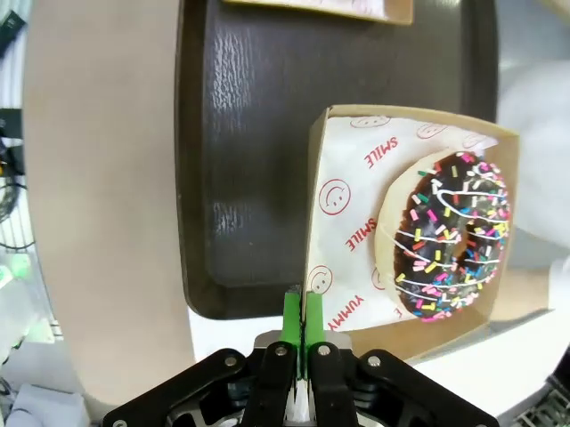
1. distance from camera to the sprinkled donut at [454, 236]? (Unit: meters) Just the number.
0.154
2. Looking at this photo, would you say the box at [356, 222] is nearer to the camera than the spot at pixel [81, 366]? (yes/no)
Yes
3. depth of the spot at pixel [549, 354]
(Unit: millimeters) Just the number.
1027
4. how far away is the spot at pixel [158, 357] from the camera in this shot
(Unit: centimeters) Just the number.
52.3
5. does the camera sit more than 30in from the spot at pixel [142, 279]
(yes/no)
No
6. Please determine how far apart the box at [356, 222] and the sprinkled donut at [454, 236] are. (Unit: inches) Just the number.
2.2
